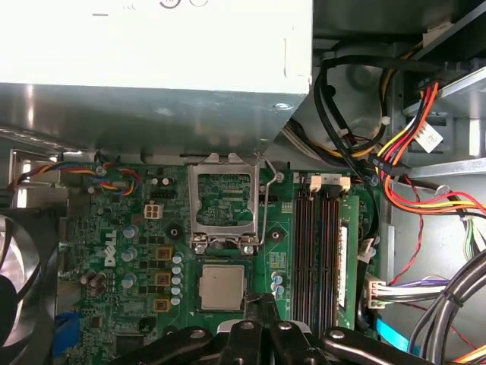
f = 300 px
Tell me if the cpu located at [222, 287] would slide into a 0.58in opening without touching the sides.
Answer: No
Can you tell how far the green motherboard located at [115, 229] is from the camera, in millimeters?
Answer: 223mm
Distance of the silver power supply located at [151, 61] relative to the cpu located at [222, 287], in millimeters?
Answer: 172mm
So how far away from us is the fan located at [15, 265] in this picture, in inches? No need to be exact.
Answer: 6in
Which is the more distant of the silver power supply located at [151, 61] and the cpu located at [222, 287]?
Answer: The cpu
